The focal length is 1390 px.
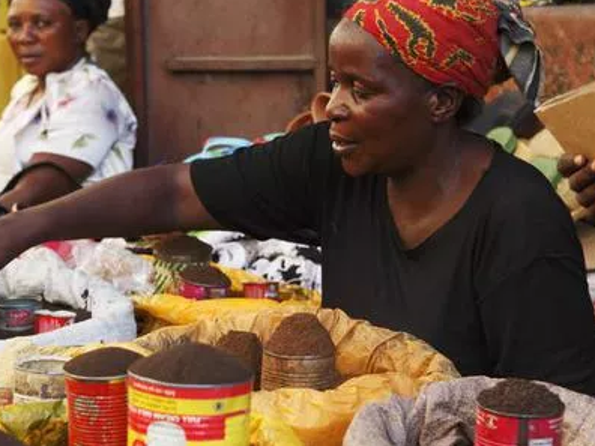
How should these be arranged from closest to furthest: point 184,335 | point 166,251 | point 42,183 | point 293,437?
point 293,437
point 184,335
point 166,251
point 42,183

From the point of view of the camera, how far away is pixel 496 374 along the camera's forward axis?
2.30m

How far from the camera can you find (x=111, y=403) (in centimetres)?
170

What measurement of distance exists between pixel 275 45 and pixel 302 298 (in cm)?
266

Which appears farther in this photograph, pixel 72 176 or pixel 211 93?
pixel 211 93

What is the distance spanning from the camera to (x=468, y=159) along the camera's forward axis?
2.48 meters

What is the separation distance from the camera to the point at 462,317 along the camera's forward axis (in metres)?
2.36

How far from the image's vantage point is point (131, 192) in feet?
8.88

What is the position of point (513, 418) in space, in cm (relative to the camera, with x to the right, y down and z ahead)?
(24, 22, 157)

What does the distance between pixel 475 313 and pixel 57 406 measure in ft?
2.67

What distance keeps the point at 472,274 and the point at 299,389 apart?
0.54 meters

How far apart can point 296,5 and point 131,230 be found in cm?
291

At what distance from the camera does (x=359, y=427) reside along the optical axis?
1732 millimetres

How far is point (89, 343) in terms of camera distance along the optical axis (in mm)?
2490

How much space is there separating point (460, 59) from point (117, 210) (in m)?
0.74

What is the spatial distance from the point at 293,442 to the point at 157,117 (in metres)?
4.10

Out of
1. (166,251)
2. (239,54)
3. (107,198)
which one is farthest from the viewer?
(239,54)

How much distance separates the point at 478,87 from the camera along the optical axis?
7.99 ft

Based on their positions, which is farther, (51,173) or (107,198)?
(51,173)

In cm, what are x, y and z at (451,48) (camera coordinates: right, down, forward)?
(26, -29, 236)

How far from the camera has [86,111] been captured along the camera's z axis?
4721 millimetres

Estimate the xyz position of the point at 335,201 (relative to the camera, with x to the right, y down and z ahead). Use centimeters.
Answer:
(7, -4, 263)

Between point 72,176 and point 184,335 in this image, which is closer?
point 184,335
